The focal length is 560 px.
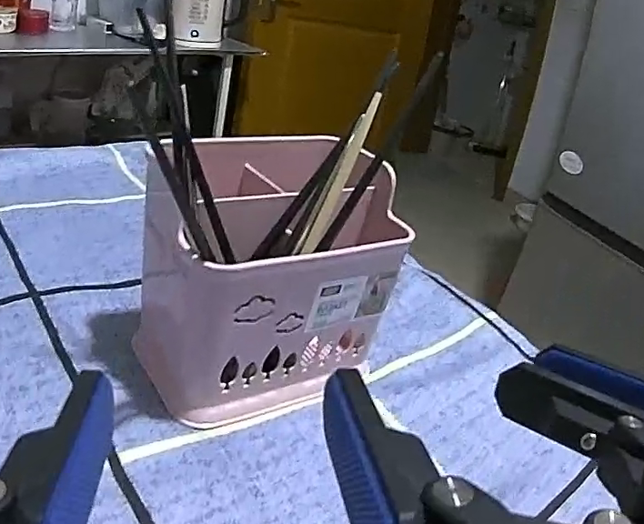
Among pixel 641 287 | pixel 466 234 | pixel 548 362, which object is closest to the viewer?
pixel 548 362

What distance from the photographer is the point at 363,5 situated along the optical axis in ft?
5.830

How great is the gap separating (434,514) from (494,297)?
6.960 ft

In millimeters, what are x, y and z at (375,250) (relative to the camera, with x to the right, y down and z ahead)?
(31, -6, 321)

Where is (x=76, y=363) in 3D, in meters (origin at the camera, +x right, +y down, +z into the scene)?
(-0.151, 0.065, 0.323)

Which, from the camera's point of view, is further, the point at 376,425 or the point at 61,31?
the point at 61,31

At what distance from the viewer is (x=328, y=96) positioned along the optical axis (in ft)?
6.143

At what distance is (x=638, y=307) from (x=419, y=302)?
0.836m

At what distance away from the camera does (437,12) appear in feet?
10.485

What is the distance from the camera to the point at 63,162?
0.571 metres

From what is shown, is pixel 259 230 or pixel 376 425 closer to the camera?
pixel 376 425

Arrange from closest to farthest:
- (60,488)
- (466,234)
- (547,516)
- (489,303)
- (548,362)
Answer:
(60,488), (548,362), (547,516), (489,303), (466,234)

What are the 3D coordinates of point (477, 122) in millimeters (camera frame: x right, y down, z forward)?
(1186, -1015, 3995)

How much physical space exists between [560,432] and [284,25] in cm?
165.1

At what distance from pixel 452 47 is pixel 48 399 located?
374.8cm

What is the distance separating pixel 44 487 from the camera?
0.074 meters

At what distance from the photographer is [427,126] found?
3563 mm

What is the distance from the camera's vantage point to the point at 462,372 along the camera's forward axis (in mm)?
410

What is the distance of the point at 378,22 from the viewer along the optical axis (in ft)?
6.097

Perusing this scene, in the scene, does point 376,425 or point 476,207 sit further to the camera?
point 476,207

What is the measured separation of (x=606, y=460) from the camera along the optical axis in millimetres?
134

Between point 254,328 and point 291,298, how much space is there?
0.026 metres

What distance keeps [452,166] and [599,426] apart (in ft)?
11.716
